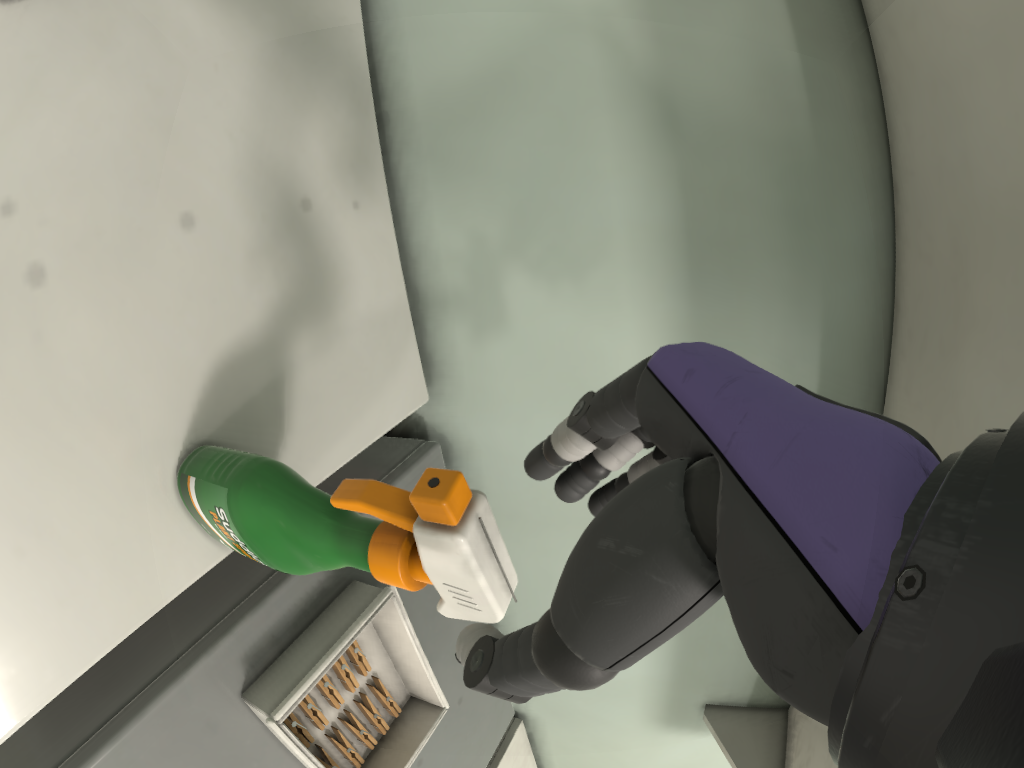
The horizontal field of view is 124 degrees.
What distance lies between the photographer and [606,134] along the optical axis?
1.243 feet

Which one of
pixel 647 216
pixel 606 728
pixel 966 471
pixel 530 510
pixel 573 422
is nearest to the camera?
pixel 966 471

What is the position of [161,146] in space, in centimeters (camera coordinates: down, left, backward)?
(-15.7, 23.2, -22.5)

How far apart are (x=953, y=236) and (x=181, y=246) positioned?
1.662 feet

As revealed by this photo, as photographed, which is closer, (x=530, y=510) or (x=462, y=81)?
(x=462, y=81)

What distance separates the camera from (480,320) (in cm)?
50.2

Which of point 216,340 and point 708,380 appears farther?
point 216,340

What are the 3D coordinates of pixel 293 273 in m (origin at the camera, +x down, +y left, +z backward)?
(-0.089, 0.176, -0.347)

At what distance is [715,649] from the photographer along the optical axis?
0.55 m

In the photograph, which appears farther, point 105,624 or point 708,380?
point 105,624

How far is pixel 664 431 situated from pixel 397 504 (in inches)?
4.50

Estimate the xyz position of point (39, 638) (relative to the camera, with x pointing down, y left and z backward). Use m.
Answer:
(0.146, 0.271, -0.145)

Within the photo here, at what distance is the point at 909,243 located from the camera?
275mm

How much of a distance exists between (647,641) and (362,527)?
0.17 m

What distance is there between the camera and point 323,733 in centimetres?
33.7

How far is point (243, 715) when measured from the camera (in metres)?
0.27

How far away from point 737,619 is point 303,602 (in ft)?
1.26

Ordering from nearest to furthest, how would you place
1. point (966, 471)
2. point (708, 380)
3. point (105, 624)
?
point (966, 471) → point (708, 380) → point (105, 624)

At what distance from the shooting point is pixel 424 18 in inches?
15.38

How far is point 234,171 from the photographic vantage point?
0.932 feet

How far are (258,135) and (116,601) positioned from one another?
34.7 centimetres

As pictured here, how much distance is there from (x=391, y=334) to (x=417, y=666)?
0.34 metres

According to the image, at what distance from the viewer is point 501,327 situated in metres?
0.49
